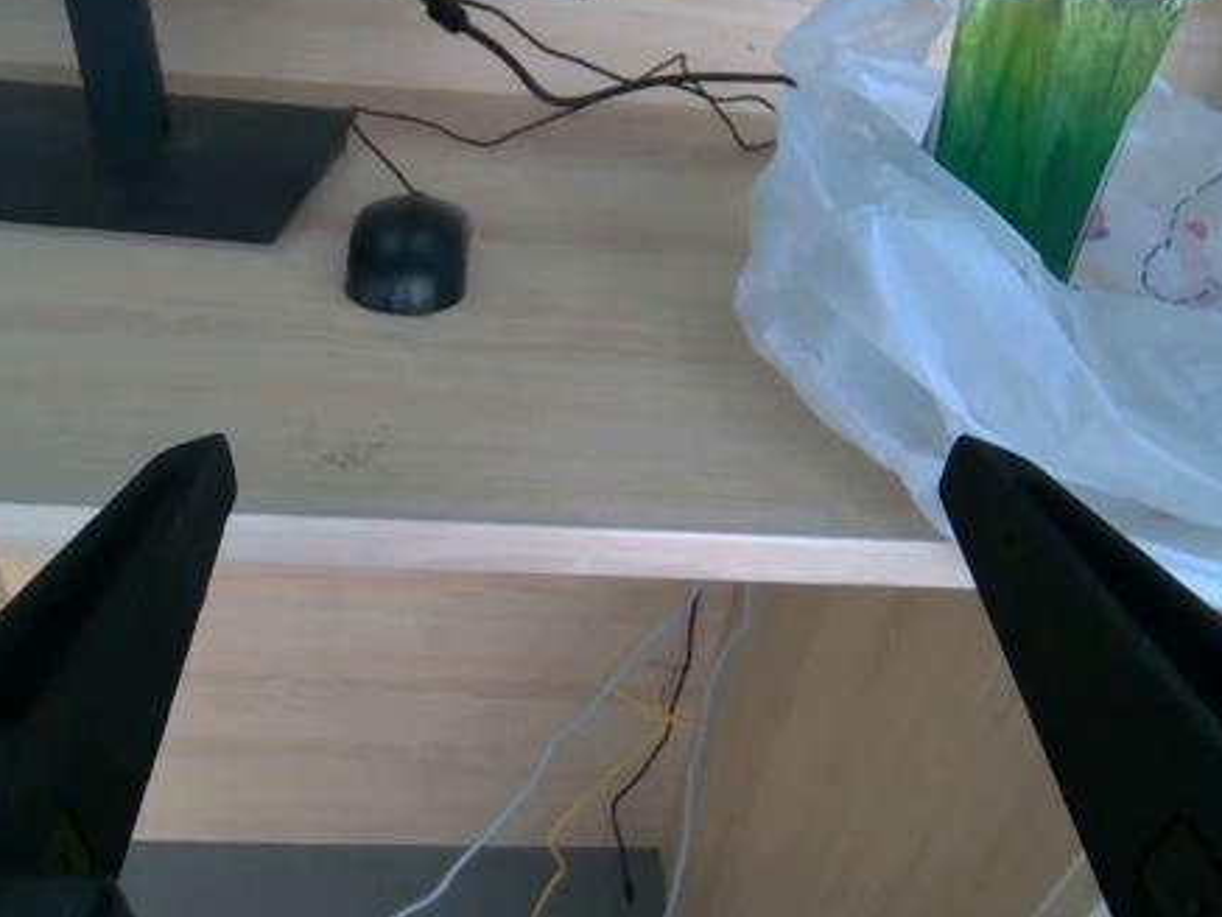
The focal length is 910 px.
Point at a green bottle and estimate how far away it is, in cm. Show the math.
Location: (1055, 93)
Edge pixels: (950, 48), (1126, 128)
Size in the image = √((1126 − 950)² + (128 − 48)²) = 193 px
Physical size ≈ 5.9 cm
Depth = focal length × physical size ÷ size in the image = 910 × 5.9 ÷ 193 = 27.8 cm
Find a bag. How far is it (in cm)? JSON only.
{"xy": [1147, 314], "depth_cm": 22.8}
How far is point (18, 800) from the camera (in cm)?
7.4
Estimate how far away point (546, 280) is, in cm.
41.2
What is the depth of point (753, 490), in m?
0.290
